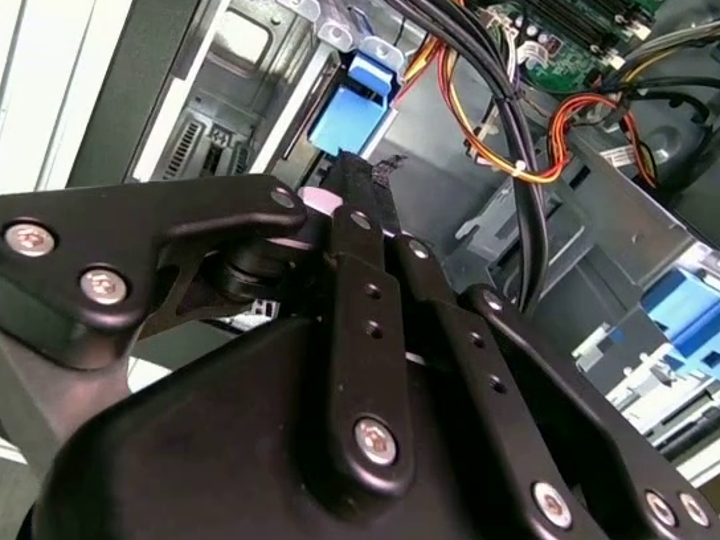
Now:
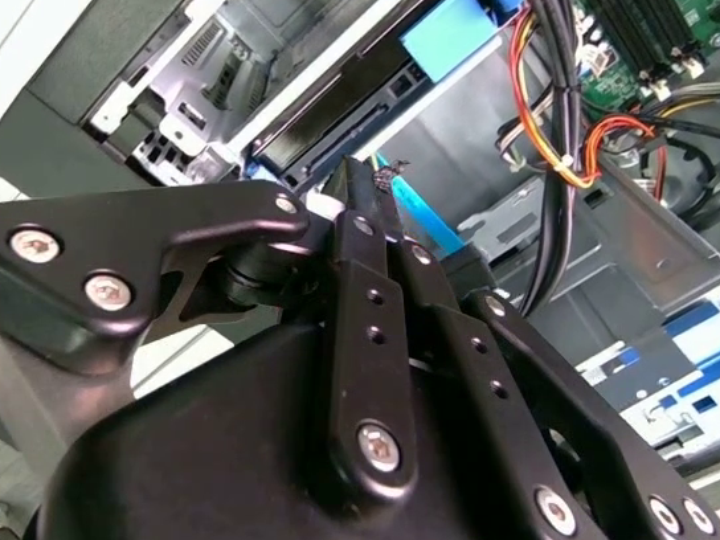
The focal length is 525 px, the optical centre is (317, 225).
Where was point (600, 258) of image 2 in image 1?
[585, 240]
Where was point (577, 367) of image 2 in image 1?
[574, 352]
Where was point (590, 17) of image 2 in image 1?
[520, 18]
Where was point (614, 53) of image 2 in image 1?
[558, 39]
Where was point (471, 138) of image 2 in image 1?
[454, 146]
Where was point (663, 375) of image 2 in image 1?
[642, 350]
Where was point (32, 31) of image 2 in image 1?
[56, 166]
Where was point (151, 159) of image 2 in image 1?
hidden
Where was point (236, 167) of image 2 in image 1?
hidden
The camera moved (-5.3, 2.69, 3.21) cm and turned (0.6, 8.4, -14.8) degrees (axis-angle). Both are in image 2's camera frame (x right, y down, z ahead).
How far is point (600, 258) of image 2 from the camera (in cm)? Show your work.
Same point in image 1: (585, 240)
Lens distortion: small
Without the rotation = (585, 240) rotated by (-0.6, -8.4, 14.8) degrees = (483, 299)
Parallax in x = 483 - 600 = -117 px
Pixels from centre = 483 - 317 = 166 px
Depth = (focal length * move right - pixels from centre * move ahead) / parallax = (525 * (-5.3) - 166 * 3.21) / (-117) = (-2782.5 - 532.86) / (-117) = -3315.36 / (-117) = 28.3 cm
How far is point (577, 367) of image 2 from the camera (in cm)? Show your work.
Same point in image 1: (574, 352)
Lens distortion: small
Without the rotation = (574, 352) rotated by (-0.6, -8.4, 14.8) degrees = (447, 400)
Parallax in x = 447 - 577 = -130 px
Pixels from centre = 447 - 317 = 130 px
Depth = (focal length * move right - pixels from centre * move ahead) / parallax = (525 * (-5.3) - 130 * 3.21) / (-130) = (-2782.5 - 417.3) / (-130) = -3199.8 / (-130) = 24.6 cm
